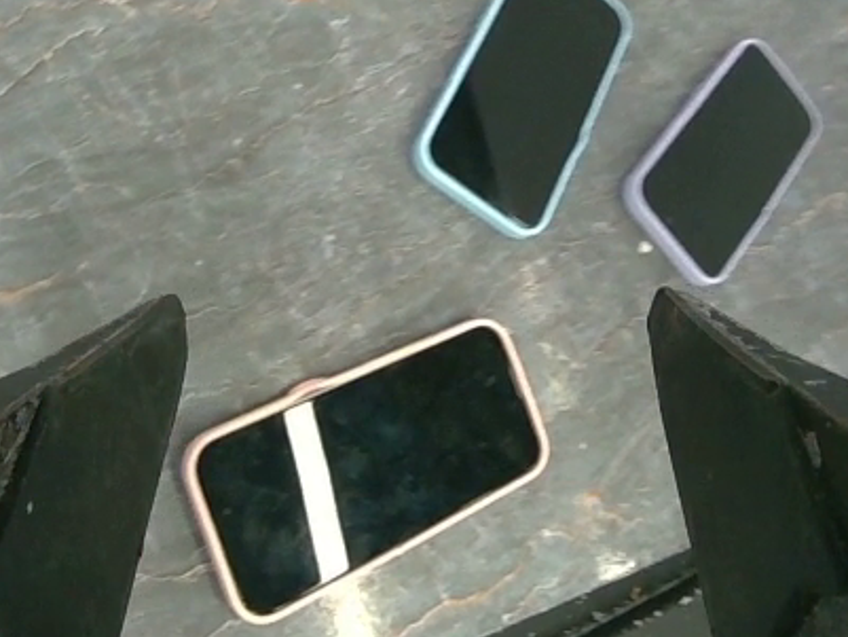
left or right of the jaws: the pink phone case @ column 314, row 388 Left.
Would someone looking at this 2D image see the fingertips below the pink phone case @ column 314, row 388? No.
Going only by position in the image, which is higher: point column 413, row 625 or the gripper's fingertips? The gripper's fingertips.
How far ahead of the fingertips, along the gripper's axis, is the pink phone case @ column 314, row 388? 80 millimeters.
